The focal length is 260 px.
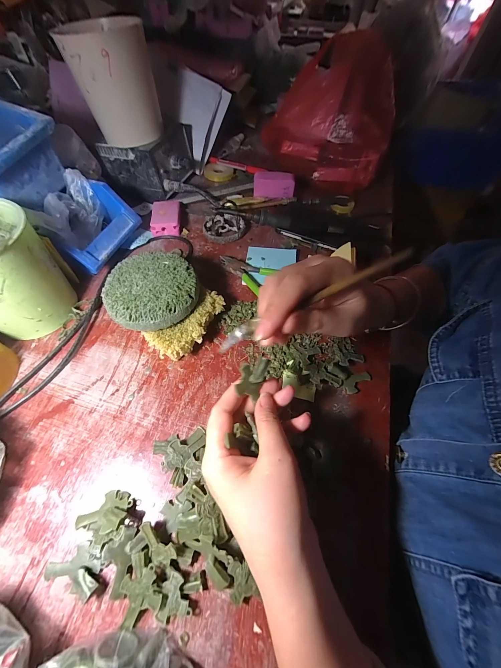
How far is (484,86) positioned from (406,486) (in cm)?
94.9

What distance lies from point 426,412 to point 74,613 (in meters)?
0.340

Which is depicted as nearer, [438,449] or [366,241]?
[438,449]

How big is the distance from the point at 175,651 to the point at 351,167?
0.651m

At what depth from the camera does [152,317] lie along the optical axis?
0.275 meters

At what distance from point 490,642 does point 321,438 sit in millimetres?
148

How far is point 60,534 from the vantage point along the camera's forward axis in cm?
22.1

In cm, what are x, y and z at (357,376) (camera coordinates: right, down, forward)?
(12.4, 5.0, 30.0)

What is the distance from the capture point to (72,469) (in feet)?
0.813

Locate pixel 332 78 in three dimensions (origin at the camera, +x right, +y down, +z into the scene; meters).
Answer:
(0.142, -0.439, 0.446)

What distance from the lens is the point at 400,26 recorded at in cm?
48.1

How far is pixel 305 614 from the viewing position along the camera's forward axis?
13.7 cm

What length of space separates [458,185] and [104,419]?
3.314ft

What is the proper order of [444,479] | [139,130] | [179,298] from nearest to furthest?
[444,479] < [179,298] < [139,130]

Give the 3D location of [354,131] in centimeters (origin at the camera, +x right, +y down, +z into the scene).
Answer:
(18.3, -35.6, 45.5)

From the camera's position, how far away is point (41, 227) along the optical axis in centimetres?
30.7

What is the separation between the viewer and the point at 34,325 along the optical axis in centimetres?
30.6

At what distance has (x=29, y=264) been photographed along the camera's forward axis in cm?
26.5

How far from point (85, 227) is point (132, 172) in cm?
13.4

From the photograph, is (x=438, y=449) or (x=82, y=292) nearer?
(x=438, y=449)

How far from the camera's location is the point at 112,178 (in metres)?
0.461

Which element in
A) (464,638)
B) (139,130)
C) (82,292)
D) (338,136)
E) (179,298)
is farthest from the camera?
(338,136)

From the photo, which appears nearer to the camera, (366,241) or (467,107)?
(366,241)
